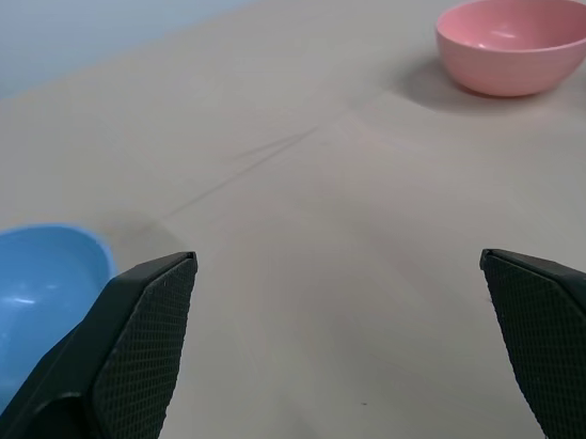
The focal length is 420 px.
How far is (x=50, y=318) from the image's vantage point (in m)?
0.237

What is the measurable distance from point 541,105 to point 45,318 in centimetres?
38.9

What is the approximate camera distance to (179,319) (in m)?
0.090

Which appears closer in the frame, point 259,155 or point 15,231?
point 15,231

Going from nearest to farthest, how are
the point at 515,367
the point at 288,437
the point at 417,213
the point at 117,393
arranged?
the point at 117,393 < the point at 515,367 < the point at 288,437 < the point at 417,213

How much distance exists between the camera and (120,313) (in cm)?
6.6

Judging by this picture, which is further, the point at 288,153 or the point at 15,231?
the point at 288,153

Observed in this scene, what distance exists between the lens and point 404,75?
41.4cm

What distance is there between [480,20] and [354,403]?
38.4 cm

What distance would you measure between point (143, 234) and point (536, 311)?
0.269 metres

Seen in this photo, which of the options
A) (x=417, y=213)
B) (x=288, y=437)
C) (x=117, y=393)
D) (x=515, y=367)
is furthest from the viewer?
(x=417, y=213)

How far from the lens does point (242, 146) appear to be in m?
0.365

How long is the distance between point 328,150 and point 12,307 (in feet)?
0.789

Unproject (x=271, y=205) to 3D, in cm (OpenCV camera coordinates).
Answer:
(-1.5, -1.0, 30.4)

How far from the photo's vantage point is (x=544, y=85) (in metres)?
0.342

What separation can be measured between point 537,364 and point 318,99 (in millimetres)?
357

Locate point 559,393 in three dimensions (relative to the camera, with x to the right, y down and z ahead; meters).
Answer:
(0.046, 0.030, 0.071)

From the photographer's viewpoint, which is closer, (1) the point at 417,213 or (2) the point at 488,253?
(2) the point at 488,253

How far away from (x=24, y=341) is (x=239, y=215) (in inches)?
5.85

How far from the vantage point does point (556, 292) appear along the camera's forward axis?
72 mm

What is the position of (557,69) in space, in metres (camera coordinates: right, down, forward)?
(0.211, -0.119, 0.329)

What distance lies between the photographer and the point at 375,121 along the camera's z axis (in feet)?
1.197

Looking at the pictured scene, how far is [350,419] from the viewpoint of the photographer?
178mm
